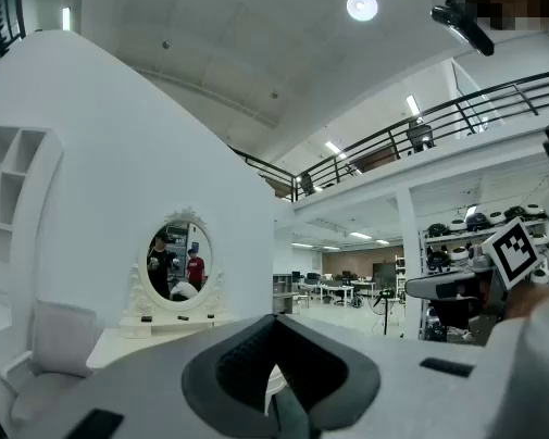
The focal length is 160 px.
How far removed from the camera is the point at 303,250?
559.6 centimetres

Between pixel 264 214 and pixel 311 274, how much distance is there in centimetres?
458.2

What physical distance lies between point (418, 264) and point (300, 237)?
3799mm

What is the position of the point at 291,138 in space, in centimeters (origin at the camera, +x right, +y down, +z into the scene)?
(54.8, -255.5, 492.1)

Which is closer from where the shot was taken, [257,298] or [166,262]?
[166,262]

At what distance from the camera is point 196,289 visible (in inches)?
40.54

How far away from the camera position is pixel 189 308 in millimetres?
931

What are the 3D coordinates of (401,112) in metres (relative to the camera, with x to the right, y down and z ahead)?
(3.648, -3.181, 3.655)

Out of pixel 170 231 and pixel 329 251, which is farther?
pixel 329 251

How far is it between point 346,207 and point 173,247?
295.6 cm

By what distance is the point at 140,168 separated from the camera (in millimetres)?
952

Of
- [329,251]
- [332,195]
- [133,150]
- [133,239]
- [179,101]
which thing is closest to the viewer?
[133,239]

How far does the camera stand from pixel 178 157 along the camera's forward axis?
1.15 metres

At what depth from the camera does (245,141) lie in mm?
5996

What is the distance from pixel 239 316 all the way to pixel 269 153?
5467 mm

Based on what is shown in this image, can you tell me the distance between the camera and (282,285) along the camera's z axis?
14.744ft

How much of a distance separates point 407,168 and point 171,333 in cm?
325.3

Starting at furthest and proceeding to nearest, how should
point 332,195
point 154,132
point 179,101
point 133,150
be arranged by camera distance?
point 179,101 > point 332,195 > point 154,132 > point 133,150

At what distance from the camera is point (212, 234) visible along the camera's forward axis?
3.898 feet

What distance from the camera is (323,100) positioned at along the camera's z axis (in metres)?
3.67

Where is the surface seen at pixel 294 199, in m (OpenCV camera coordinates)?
(0.500, -0.519, 4.169)

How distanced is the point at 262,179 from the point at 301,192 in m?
2.74

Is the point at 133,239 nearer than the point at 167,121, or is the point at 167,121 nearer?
the point at 133,239
